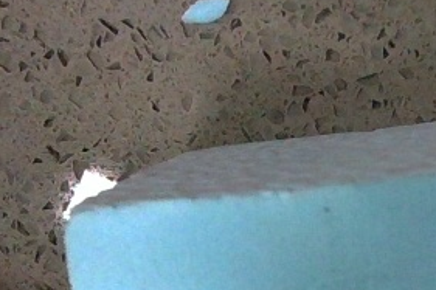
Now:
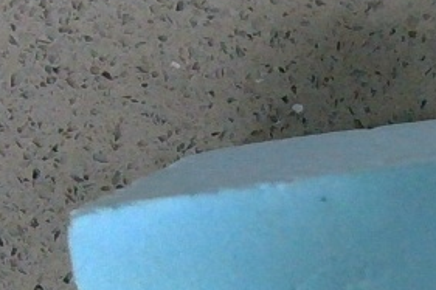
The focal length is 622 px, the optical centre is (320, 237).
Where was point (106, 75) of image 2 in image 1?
out of view
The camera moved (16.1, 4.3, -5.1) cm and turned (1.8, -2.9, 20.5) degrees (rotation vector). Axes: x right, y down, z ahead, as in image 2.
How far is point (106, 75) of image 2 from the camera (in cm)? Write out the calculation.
Same point in image 1: out of view, so can't triangulate
Depth: about 17.5 cm
